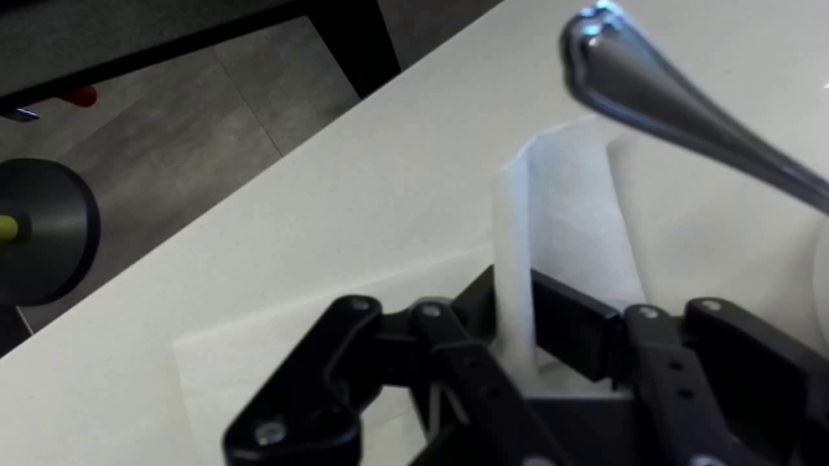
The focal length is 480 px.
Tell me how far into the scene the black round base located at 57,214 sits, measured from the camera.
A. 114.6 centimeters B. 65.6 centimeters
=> A. 114.6 centimeters
